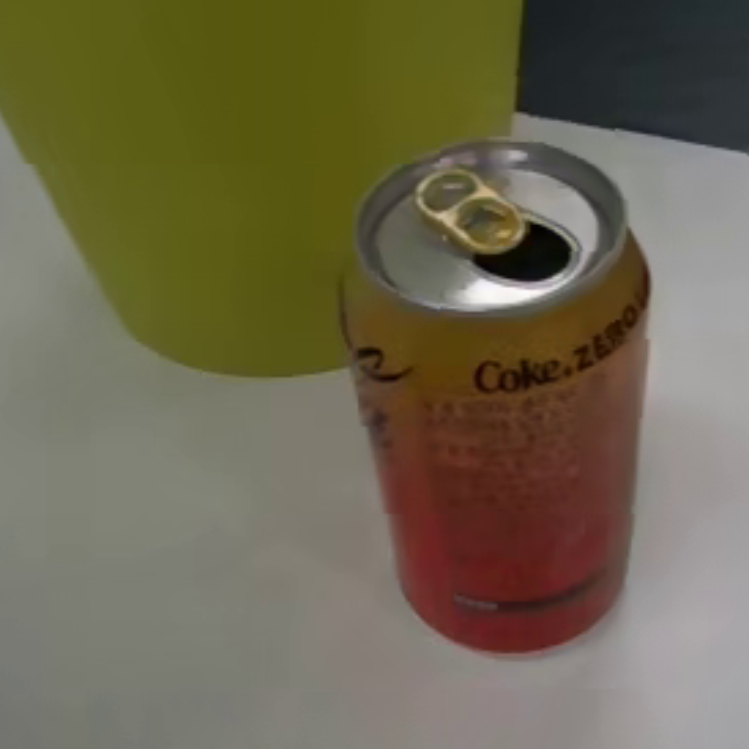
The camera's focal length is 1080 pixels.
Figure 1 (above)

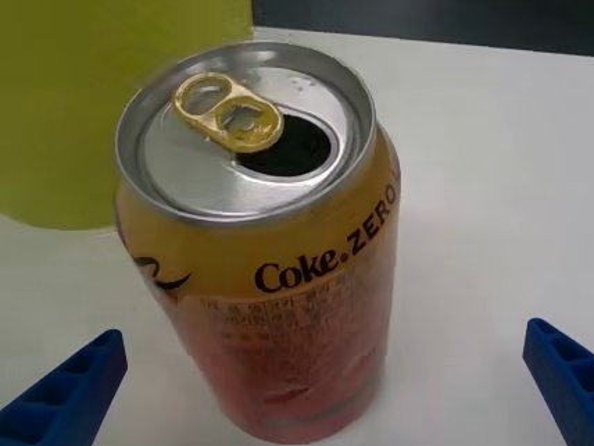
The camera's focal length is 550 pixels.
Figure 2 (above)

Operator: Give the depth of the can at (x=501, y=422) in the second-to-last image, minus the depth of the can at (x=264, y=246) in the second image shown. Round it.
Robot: 11 cm.
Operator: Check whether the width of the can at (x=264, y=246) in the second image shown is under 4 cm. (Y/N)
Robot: N.
